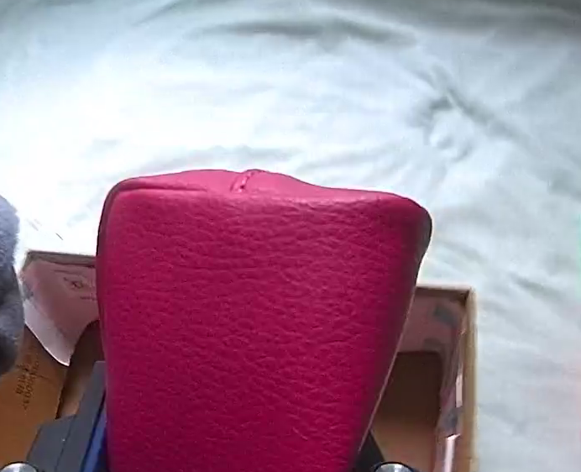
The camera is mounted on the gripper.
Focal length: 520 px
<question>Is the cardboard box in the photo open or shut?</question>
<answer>The cardboard box is open.</answer>
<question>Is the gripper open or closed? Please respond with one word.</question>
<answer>Open</answer>
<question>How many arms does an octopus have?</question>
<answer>An octopus has eight arms.</answer>
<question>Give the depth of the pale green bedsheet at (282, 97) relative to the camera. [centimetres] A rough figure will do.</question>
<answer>53 cm</answer>
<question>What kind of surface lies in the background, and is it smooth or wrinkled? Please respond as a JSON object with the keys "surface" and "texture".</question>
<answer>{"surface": "pale fabric sheet", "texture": "wrinkled"}</answer>
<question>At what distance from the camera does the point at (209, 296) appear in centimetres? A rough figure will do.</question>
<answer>8 cm</answer>
